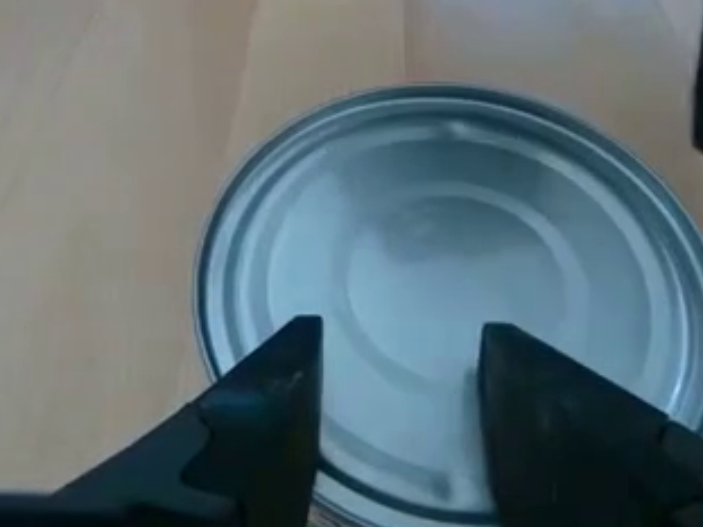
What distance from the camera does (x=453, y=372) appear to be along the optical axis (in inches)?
4.29

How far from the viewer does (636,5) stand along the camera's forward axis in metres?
0.239

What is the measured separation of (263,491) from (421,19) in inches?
7.02

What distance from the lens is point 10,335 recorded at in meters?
0.134

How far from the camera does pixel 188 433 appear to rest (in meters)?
0.070

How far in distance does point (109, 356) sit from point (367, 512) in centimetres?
6.2

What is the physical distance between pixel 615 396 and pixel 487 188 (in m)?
0.053

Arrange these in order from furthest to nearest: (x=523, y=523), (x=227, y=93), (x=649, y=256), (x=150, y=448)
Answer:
1. (x=227, y=93)
2. (x=649, y=256)
3. (x=523, y=523)
4. (x=150, y=448)

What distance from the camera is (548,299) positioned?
0.118 m

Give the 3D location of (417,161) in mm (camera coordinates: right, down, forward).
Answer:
(11, -18, 127)

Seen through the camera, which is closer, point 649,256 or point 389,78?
point 649,256

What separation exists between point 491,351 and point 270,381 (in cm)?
3.1

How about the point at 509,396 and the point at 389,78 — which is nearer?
the point at 509,396

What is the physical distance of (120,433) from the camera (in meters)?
0.126

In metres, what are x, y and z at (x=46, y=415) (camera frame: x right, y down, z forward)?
(-0.053, 0.026, 0.126)

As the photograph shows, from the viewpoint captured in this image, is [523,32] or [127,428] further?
[523,32]

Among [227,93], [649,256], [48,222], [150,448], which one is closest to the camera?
[150,448]

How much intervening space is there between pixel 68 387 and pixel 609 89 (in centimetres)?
16.5

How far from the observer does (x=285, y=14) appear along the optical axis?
207 millimetres

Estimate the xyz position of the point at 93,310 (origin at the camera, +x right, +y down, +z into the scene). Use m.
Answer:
(-0.050, 0.009, 0.140)

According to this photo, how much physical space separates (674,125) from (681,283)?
103 millimetres

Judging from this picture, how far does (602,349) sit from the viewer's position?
11.3 cm

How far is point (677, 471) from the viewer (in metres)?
0.066
